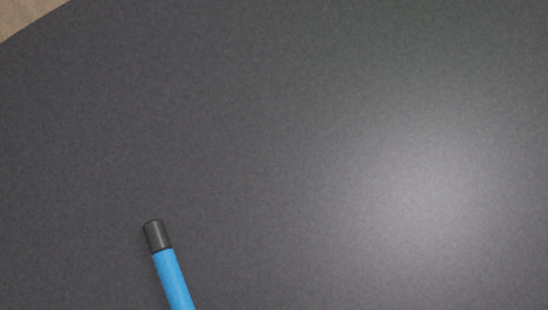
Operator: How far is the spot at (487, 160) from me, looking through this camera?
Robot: About 19.5 centimeters.
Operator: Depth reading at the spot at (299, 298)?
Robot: About 16.9 centimeters.
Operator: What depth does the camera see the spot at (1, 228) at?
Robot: About 16.9 centimeters.
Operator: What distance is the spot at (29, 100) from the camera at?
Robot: About 19.0 centimeters.
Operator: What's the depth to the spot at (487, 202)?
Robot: About 18.8 centimeters.
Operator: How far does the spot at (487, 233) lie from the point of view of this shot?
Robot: About 18.3 centimeters.
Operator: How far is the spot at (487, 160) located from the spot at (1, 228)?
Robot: About 22.1 centimeters.
